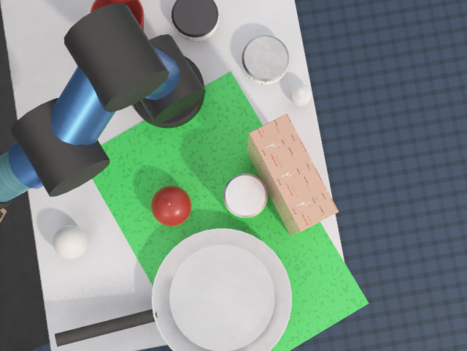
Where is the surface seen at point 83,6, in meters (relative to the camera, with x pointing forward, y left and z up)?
(1.388, 0.277, 0.311)

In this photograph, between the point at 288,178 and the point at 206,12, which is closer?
the point at 288,178

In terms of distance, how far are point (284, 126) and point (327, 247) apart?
0.954 ft

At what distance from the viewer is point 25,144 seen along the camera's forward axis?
107.7cm

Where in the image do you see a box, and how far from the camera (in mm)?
(290, 175), 1141 mm

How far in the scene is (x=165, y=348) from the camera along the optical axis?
2.19 m

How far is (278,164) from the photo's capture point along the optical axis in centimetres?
114.3

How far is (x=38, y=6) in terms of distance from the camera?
1.39 meters

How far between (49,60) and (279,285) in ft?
1.91

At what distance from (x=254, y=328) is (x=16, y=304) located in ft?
2.51

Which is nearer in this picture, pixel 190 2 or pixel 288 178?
pixel 288 178

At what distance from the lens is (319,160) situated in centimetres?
135.6

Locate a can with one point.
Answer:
[195,19]

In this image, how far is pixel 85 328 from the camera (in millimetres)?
1260

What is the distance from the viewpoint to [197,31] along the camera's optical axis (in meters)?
1.35

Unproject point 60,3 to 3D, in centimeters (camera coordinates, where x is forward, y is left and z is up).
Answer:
(138.9, 31.9, 31.8)

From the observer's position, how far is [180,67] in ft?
4.04

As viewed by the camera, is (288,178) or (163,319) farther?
(163,319)

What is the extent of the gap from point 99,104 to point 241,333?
0.51 metres
